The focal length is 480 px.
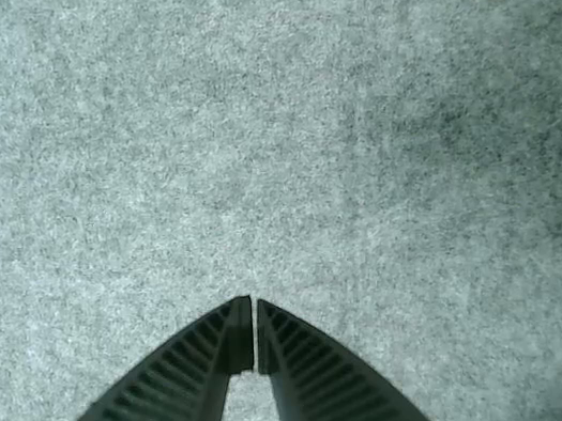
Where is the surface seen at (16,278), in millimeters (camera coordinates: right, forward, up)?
(-146, 267, -38)

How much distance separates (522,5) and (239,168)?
0.137 m

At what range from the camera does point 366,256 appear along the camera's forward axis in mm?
220

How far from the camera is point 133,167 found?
245 millimetres

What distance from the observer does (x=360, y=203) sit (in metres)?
0.219

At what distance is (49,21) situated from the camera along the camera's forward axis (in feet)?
0.822

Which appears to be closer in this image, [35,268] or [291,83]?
[291,83]

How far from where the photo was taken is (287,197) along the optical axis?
8.95 inches

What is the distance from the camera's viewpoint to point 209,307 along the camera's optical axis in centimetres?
24.0

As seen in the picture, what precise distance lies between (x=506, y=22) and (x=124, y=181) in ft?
0.617

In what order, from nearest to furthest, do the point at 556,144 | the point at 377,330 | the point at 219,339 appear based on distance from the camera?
the point at 219,339, the point at 556,144, the point at 377,330

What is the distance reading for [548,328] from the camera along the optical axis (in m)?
0.204

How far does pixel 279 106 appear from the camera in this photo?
225mm

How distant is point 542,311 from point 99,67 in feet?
0.774

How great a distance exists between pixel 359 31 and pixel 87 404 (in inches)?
9.30

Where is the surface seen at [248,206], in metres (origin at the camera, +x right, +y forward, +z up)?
(-0.015, 0.232, 0.002)

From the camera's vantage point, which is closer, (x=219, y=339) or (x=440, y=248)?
(x=219, y=339)

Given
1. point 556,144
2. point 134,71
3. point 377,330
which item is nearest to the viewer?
point 556,144

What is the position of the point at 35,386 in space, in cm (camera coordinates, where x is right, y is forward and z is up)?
(-13.7, 26.8, -9.8)

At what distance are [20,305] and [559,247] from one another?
0.888ft

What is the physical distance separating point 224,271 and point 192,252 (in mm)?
19

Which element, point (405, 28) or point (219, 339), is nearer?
point (219, 339)

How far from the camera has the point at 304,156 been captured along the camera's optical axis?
0.224 m
